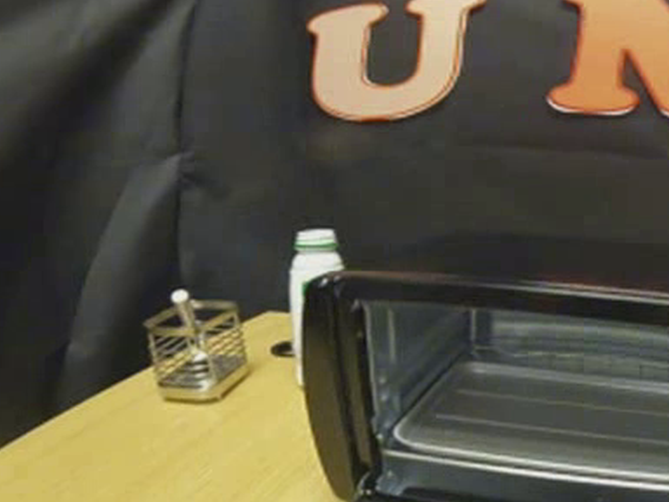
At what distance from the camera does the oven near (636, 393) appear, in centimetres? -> 37 cm
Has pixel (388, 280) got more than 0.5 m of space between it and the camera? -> no
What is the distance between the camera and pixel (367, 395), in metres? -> 0.31 m
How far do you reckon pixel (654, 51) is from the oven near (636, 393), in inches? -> 20 in
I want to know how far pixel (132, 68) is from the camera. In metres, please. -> 0.97 m
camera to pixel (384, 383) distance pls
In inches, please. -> 13 in
